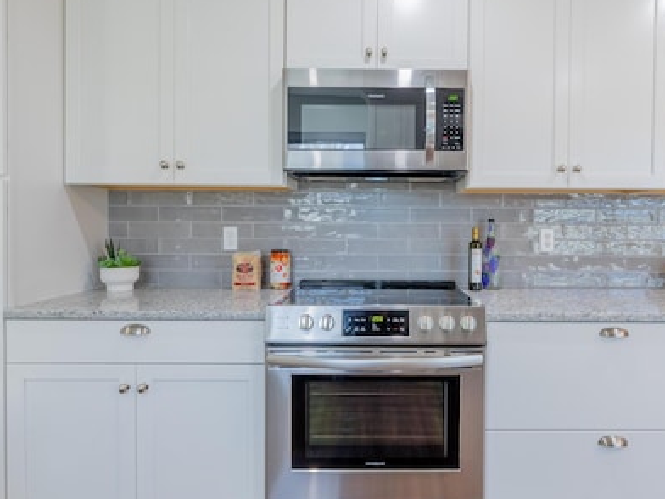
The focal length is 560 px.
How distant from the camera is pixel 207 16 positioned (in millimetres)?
2220

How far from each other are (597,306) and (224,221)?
1.61 m

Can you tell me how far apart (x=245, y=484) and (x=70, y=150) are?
1448mm

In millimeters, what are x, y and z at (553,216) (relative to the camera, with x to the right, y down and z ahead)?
(1017, -153, 2509)

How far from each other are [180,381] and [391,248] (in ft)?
3.51

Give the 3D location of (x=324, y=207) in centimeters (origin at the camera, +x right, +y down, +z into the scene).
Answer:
(-3, -19, 256)

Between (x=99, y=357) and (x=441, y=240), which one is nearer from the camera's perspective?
(x=99, y=357)

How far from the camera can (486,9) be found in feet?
7.07

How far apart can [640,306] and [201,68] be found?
6.28 ft

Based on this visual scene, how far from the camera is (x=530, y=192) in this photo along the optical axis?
2.40 m

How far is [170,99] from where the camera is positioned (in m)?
2.25

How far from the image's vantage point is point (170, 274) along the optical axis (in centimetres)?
261

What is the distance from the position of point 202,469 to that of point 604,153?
1.93m

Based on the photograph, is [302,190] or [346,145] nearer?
[346,145]

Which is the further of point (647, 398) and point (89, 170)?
point (89, 170)

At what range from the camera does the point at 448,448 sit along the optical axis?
6.24 ft

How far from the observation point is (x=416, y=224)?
8.28 ft

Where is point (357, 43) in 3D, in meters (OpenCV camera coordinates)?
(0.10, -0.82, 2.19)

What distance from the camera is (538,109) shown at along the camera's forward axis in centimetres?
217

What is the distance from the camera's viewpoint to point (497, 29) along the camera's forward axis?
2.16m

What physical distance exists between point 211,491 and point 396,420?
27.2 inches
